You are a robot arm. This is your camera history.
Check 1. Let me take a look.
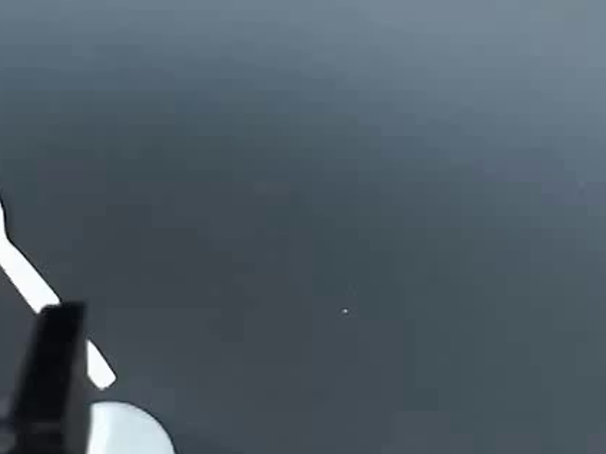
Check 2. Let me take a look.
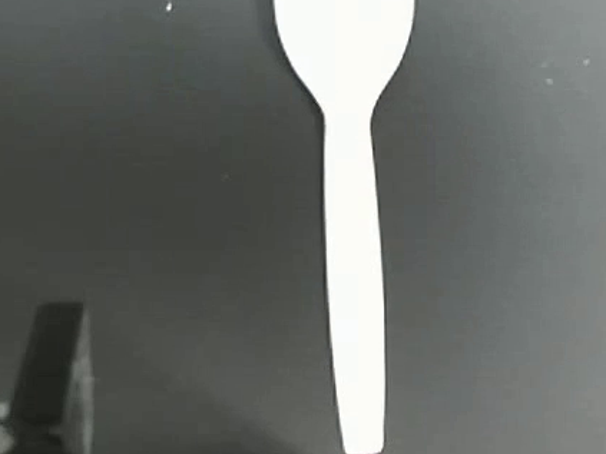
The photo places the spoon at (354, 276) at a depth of 26.7cm.
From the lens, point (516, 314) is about 27.4cm away.
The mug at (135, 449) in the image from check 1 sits 52.2cm from the camera.
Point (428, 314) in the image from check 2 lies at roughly 27.2cm from the camera.
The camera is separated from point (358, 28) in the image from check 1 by 50.5cm.
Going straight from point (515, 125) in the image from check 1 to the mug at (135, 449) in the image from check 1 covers 24.6cm.
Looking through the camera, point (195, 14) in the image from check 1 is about 49.4cm away.
